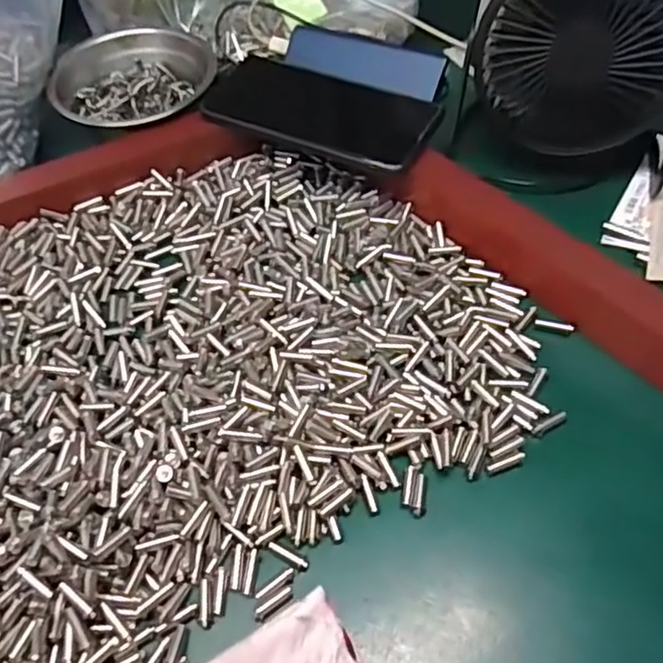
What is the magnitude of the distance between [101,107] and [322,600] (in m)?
0.390

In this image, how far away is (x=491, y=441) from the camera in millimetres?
348

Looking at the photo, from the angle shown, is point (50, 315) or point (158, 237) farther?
point (158, 237)

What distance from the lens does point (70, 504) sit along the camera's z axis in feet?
0.994

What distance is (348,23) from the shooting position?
539mm

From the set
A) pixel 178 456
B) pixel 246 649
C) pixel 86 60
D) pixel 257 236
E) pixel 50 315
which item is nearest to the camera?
pixel 246 649

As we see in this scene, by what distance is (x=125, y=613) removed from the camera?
29.6 cm

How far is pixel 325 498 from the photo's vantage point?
0.326m

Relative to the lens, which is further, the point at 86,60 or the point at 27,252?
the point at 86,60

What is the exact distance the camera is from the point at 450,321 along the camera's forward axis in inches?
15.37

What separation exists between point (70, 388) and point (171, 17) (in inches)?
14.00

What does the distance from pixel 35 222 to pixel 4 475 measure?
7.54 inches

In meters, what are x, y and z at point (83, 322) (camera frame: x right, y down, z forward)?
(-0.158, -0.006, 0.397)

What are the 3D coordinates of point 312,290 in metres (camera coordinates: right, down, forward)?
(-0.014, -0.025, 0.402)

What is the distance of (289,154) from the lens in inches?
19.19

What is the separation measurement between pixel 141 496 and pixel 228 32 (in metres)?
0.402

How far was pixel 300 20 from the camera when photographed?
0.529 meters

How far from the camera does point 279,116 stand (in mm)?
865

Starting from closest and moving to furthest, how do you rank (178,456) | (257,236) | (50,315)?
(178,456) → (50,315) → (257,236)

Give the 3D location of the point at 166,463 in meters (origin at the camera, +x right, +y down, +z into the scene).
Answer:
(-0.086, 0.068, 0.328)

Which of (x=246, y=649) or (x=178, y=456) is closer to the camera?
(x=246, y=649)

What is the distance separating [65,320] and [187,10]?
0.311 m

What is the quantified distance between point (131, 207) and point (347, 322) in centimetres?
18.2
